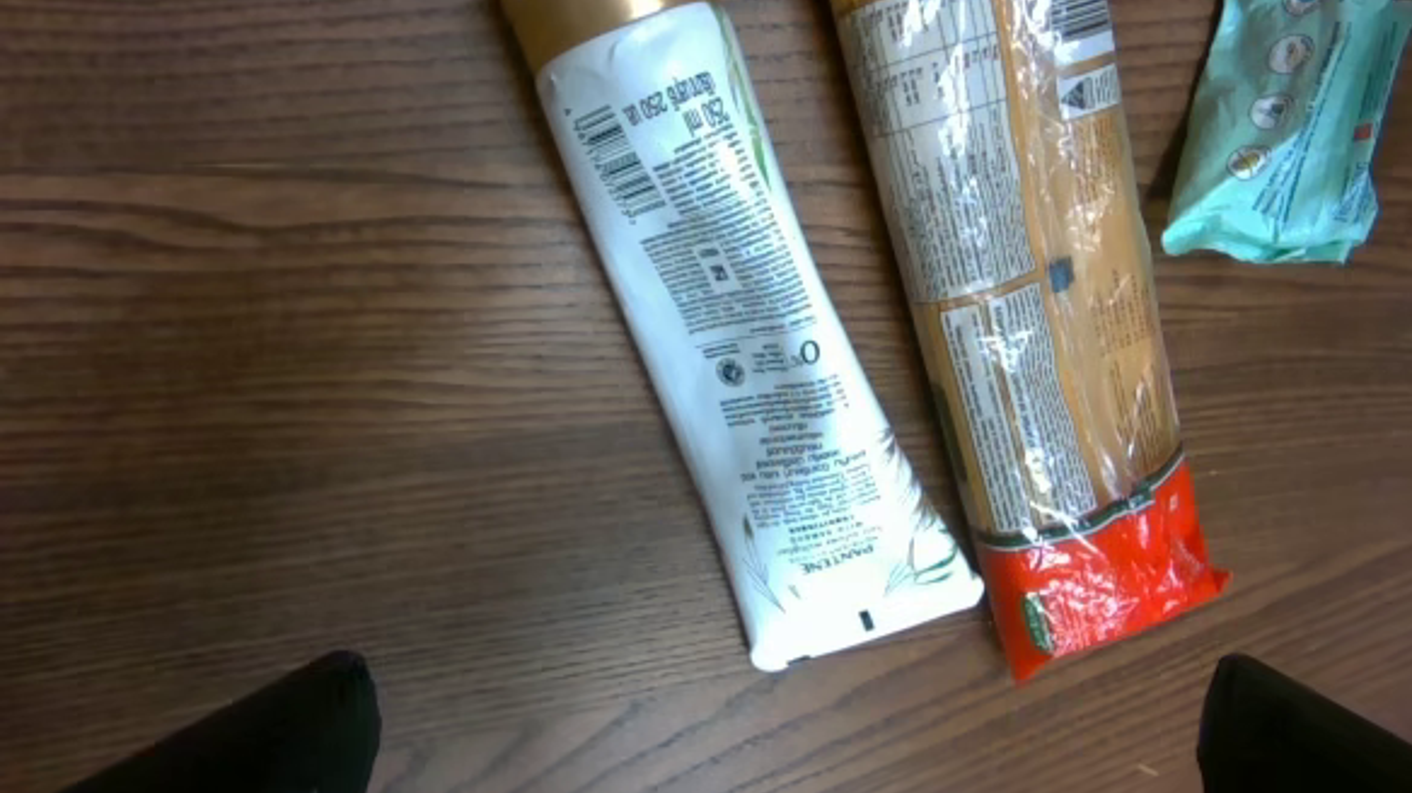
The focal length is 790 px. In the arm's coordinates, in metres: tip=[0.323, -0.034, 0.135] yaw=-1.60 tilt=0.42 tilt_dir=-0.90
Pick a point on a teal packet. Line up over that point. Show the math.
Teal packet: at (1275, 189)
Going straight down, the gripper lands at: (612, 444)
Gap right in the picture ≈ 0.217 m
Gap up in the picture ≈ 0.081 m
Picture right, in the arm's axes = (cos(yaw), sin(yaw)) = (cos(-1.60), sin(-1.60)) = (-0.029, -1.000)
Picture up, in the arm's axes = (-sin(yaw), cos(yaw)) = (1.000, -0.029)
Move = gap right × picture right + gap up × picture up = 0.217 × (-0.029, -1.000) + 0.081 × (1.000, -0.029) = (0.075, -0.219) m
New position = tip + move = (0.323, -0.034) + (0.075, -0.219) = (0.398, -0.253) m
Length of the move = √(0.075² + (-0.219)²) = 0.231 m
Lined up already (within 0.02 m)? 0.231 ≥ 0.02, so no
